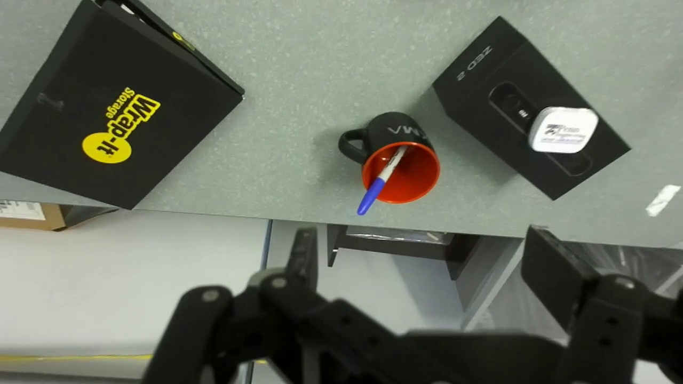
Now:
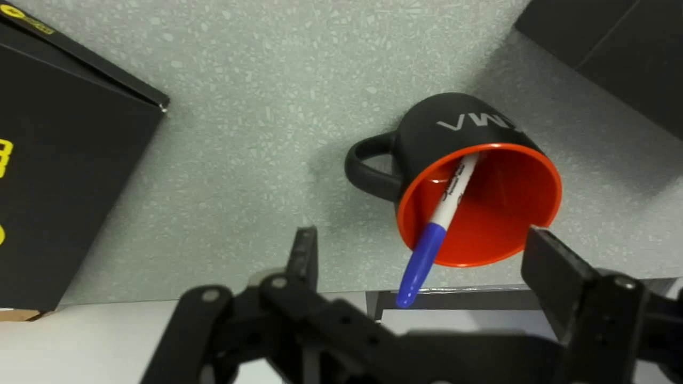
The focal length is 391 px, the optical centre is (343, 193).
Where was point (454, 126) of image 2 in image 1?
[395, 131]
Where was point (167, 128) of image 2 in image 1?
[238, 107]
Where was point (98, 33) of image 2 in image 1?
[216, 52]
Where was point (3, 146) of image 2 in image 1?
[155, 105]
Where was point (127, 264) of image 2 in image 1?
[185, 186]
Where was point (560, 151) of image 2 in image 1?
[452, 152]
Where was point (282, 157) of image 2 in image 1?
[300, 133]
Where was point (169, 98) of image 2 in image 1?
[245, 91]
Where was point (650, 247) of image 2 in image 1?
[501, 216]
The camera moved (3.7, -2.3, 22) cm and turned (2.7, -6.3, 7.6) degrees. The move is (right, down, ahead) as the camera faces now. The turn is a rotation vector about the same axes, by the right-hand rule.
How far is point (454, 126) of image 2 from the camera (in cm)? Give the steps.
In image 1: (395, 131)
Lens distortion: small
Without the rotation = (395, 131) rotated by (-2.7, 6.3, -7.6) degrees = (431, 139)
Parallax in x = 431 - 454 = -23 px
Pixels from centre = 431 - 343 = 88 px
Depth = (focal length * move right - pixels from centre * move ahead) / parallax = (391 * 3.7 - 88 * 22) / (-23) = (1446.7 - 1936) / (-23) = -489.3 / (-23) = 21.3 cm
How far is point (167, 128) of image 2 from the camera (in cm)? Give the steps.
In image 1: (238, 107)
Lens distortion: small
Without the rotation = (238, 107) rotated by (-2.7, 6.3, -7.6) degrees = (275, 139)
Parallax in x = 275 - 167 = 108 px
Pixels from centre = 275 - 343 = -68 px
Depth = (focal length * move right - pixels from centre * move ahead) / parallax = (391 * 3.7 - (-68) * 22) / 108 = (1446.7 - (-1496)) / 108 = 2942.7 / 108 = 27.2 cm
